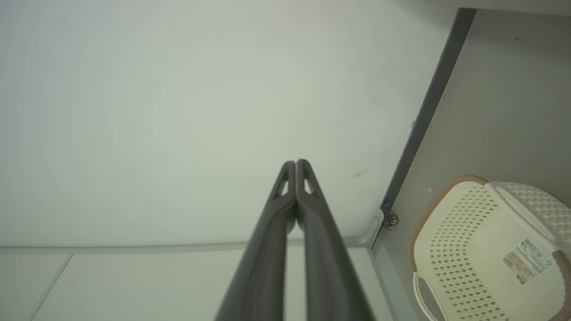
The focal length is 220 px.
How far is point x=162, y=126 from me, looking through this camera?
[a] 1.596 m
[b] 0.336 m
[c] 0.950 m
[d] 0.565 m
[d]
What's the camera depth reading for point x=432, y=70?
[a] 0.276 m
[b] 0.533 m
[b]
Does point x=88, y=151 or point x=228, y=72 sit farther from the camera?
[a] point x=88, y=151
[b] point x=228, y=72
[a]
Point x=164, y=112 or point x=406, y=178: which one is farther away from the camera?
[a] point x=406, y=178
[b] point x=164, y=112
[a]
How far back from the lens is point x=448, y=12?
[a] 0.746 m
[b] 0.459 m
[b]
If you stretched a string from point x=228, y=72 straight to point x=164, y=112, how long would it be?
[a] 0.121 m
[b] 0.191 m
[b]
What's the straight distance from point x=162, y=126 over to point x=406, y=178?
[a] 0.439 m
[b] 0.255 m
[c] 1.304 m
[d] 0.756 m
[d]
